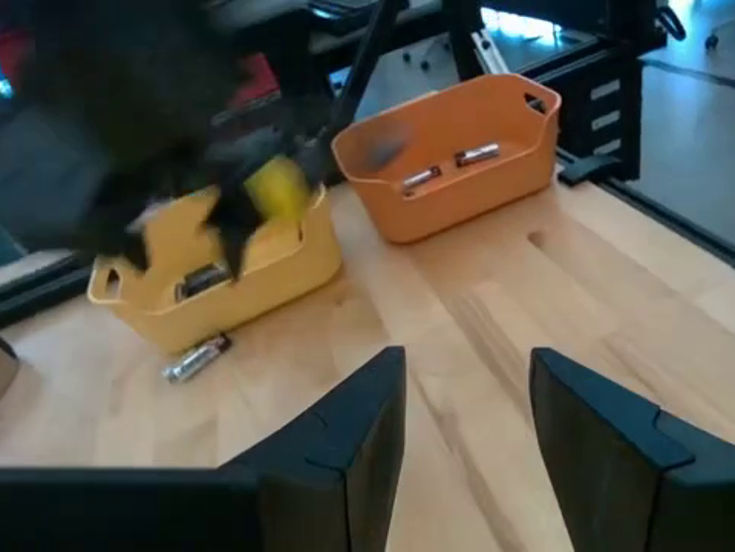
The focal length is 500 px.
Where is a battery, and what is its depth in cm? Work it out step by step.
Location: (198, 359)
Endpoints: (168, 380), (226, 337)
Size in the image = √((226 − 168)² + (380 − 337)²) = 72 px
Actual size ≈ 5.6 cm
Distance = focal length × actual size / size in the image = 500 × 5.6 / 72 = 38.9 cm
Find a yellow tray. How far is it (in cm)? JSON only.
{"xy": [293, 259], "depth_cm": 41.6}
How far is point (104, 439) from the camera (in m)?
0.374
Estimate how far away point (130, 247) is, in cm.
31.4
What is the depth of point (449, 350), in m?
0.353
